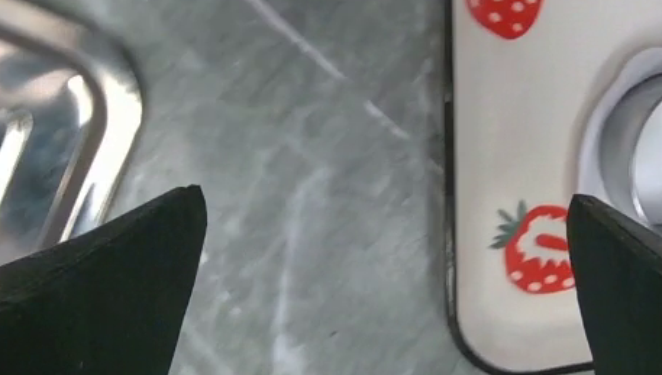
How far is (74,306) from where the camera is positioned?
0.099 m

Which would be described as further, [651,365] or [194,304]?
[194,304]

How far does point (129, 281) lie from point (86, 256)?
0.014 m

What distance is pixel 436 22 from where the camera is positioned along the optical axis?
0.275 metres

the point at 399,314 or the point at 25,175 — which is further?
the point at 399,314

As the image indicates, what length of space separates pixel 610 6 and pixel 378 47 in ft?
0.375

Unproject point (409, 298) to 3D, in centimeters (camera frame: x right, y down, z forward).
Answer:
(3.9, 5.3, 30.6)

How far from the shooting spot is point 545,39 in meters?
0.279

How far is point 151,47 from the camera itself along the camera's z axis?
0.266m

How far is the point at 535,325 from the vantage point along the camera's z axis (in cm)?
31.2

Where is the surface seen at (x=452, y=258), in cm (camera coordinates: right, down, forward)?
(5.9, 3.4, 29.8)

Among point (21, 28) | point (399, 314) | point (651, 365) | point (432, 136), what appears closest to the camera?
point (651, 365)

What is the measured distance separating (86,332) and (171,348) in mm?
35

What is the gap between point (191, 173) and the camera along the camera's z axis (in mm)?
281

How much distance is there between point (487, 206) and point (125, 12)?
18.2cm

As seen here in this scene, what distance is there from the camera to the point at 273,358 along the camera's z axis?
0.307 meters

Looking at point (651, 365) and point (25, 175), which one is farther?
point (25, 175)

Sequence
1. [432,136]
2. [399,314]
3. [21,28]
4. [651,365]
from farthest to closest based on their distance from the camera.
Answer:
[399,314]
[432,136]
[21,28]
[651,365]

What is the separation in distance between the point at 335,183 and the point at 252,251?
1.90 inches

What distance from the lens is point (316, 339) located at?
0.307m

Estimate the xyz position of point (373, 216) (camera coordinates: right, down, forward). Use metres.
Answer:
(0.020, 0.013, 0.294)

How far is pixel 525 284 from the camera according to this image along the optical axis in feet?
1.011

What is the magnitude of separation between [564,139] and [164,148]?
184 millimetres
